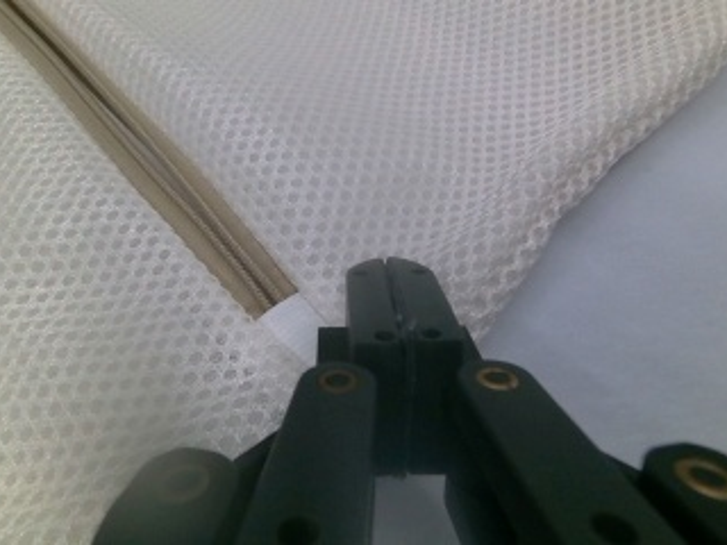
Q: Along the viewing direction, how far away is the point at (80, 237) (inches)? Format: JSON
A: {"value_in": 4.0}
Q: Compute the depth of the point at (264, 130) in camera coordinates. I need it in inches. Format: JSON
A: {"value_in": 4.8}
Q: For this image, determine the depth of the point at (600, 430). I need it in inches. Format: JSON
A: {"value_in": 4.5}
